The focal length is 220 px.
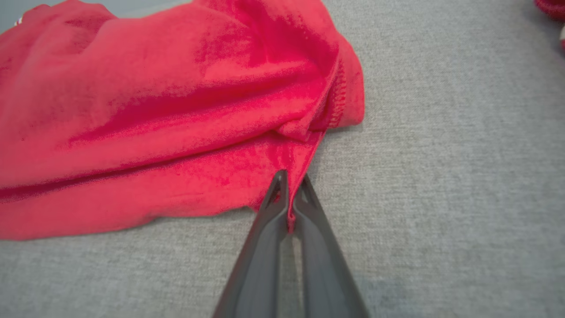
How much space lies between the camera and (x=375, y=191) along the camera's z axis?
0.09m

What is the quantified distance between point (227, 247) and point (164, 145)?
0.189 ft

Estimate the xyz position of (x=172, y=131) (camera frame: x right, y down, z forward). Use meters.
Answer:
(-0.056, -0.013, 0.110)

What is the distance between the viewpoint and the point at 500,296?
7.0 centimetres

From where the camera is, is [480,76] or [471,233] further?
[480,76]

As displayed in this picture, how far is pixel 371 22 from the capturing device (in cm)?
15.2

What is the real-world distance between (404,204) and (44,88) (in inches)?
7.37

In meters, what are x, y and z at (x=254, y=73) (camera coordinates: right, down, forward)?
(-0.013, -0.041, 0.105)

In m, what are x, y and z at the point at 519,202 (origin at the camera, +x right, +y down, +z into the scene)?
(0.095, 0.018, 0.082)

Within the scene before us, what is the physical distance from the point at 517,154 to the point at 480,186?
25 millimetres

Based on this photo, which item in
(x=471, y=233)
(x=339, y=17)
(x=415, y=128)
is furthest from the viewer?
(x=339, y=17)

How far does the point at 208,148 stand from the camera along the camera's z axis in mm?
106

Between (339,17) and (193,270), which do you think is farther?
(339,17)

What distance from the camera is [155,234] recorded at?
100 millimetres

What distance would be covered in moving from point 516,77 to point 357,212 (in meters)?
0.12

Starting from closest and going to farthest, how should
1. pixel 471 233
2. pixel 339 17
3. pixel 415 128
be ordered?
1. pixel 471 233
2. pixel 415 128
3. pixel 339 17

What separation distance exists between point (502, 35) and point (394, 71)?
7.7 cm

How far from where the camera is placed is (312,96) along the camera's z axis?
103mm

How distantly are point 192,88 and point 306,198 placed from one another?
0.246 ft

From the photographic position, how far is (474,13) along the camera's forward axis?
0.14 m

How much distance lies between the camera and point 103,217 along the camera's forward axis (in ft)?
0.33

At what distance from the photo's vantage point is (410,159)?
9.7 cm
